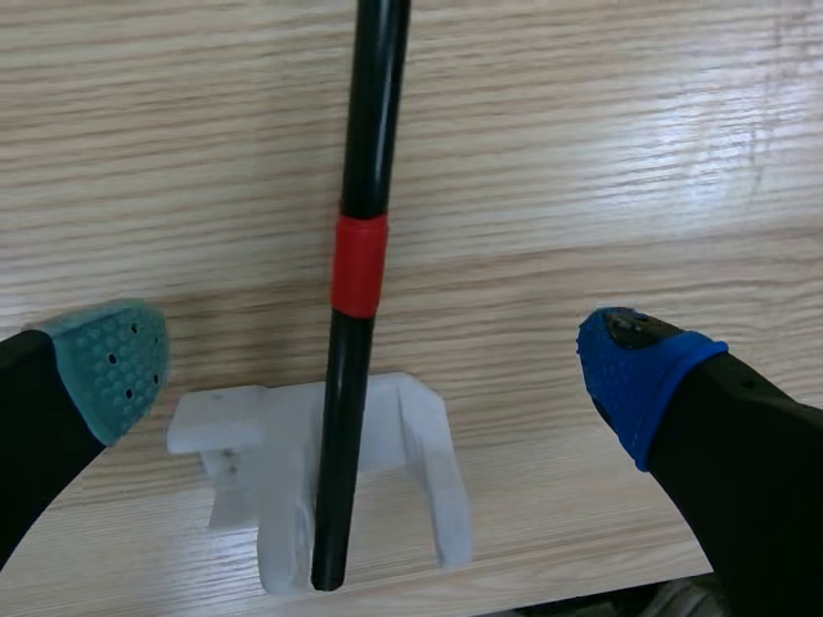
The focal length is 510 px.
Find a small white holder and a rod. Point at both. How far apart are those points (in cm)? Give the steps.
Small white holder: pixel (252, 433), depth ≈ 15.7 cm
Rod: pixel (381, 32), depth ≈ 10.9 cm
Offset in the image plane ≈ 10.9 cm
Depth offset = 15.7 − 10.9 = 4.8 cm
Distance = √(offset in the image plane² + depth offset²) = √(10.9² + 4.8²) = 11.9 cm
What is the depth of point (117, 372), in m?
0.096
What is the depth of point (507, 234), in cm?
16.1
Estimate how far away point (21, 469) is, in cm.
7.8
